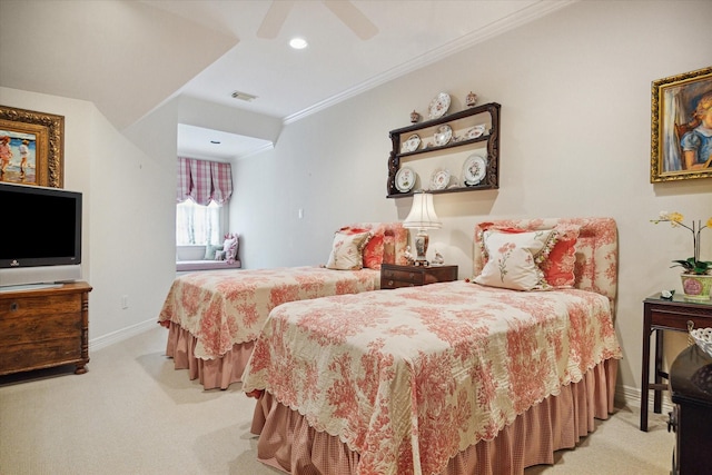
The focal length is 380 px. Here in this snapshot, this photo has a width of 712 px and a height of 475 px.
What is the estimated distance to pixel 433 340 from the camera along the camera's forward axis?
1350 mm

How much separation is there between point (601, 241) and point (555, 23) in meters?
1.59

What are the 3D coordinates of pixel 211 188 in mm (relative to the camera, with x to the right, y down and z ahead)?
(-2765, -939, 7363)

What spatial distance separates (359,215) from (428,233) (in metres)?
0.97

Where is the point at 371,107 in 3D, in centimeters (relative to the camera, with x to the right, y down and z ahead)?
(17, -144, 425)

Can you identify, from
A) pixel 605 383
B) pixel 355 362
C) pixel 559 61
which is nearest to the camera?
pixel 355 362

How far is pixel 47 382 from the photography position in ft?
8.87

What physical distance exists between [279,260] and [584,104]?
4.38 m

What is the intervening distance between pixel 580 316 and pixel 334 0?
7.91 feet

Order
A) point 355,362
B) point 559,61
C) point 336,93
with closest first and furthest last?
point 355,362 < point 559,61 < point 336,93

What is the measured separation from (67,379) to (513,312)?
304cm

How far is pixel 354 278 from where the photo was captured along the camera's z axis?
3375mm

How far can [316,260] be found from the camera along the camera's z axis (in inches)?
198

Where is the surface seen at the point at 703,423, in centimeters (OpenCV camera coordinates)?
(61, 32, 67)

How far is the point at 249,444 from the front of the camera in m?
1.92

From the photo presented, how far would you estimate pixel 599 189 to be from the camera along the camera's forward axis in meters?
2.52

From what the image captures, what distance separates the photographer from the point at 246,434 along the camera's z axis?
2.02 m

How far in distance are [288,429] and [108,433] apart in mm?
1077

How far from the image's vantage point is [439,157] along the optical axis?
3518 mm

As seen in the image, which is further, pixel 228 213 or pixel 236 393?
pixel 228 213

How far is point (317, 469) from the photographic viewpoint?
149 cm

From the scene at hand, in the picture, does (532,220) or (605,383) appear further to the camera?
(532,220)

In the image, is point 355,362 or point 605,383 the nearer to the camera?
point 355,362
